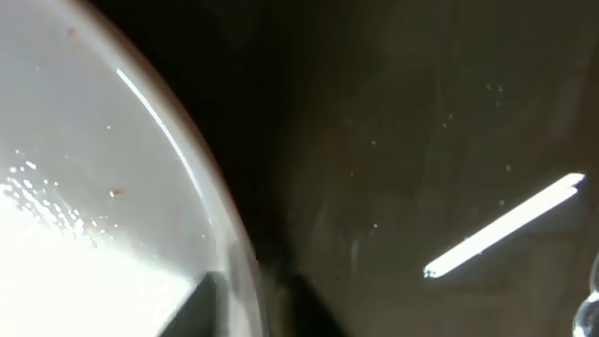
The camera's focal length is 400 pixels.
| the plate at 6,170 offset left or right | left by 62 mm |
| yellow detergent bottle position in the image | yellow detergent bottle not found |
